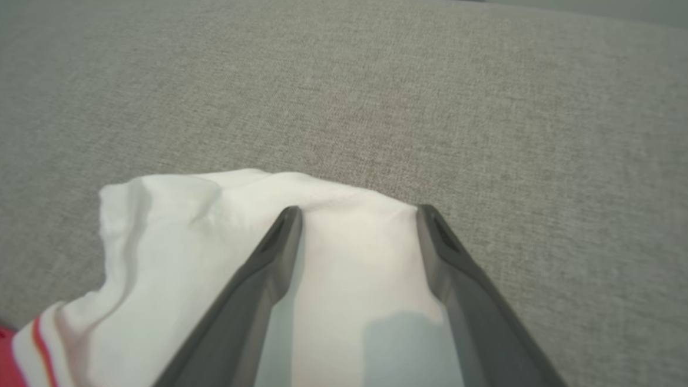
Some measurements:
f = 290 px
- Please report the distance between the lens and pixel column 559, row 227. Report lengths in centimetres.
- 10.7 centimetres.
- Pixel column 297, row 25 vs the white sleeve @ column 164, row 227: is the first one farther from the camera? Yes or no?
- yes
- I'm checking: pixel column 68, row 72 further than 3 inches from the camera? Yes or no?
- yes
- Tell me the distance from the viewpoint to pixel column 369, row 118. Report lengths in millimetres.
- Roughly 138 millimetres from the viewpoint.
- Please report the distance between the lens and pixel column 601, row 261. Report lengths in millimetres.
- About 101 millimetres.
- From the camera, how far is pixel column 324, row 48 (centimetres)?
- Depth: 16.8 centimetres.
